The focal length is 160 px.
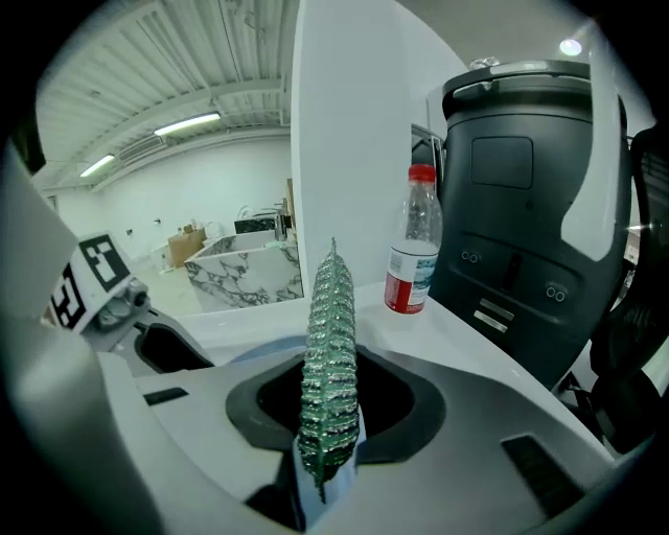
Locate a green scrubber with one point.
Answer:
(331,356)

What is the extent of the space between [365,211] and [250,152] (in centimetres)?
395.9

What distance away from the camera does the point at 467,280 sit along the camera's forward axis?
36.9 centimetres

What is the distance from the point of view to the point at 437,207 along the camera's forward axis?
15.8 centimetres

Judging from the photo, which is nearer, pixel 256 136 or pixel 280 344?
pixel 280 344

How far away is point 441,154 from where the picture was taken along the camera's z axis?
621 millimetres

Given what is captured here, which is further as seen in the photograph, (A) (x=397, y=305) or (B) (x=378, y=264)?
(B) (x=378, y=264)

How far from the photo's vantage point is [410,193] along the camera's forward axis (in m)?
0.17

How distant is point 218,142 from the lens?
2405 millimetres

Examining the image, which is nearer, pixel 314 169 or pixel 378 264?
pixel 314 169

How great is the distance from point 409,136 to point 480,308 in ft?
1.53

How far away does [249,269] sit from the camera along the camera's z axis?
0.57 m

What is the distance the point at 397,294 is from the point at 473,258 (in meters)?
0.33

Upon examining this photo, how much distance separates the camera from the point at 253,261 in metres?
0.56

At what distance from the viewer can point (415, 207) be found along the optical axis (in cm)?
16.5

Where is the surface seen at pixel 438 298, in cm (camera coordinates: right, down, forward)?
(34.0, 10.0, 47.1)

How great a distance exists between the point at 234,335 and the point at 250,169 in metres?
3.92

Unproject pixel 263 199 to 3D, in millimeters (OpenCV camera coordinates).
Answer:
(-1638, -1564, 3199)
